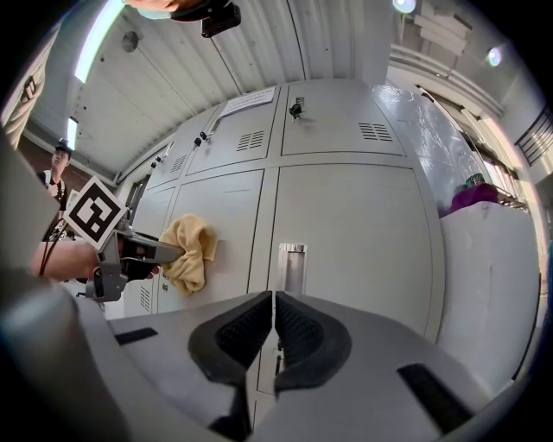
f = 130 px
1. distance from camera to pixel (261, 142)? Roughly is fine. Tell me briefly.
Roughly 27 cm.
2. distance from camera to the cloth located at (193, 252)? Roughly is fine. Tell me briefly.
Roughly 20 cm.
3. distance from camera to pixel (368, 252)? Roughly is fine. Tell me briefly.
Roughly 16 cm.
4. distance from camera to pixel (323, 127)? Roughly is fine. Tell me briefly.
Roughly 24 cm.
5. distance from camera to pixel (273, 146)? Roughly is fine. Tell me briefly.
Roughly 26 cm.
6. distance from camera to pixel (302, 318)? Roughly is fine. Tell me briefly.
Roughly 7 cm.
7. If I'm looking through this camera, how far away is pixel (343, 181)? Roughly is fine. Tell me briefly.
20 cm or so.
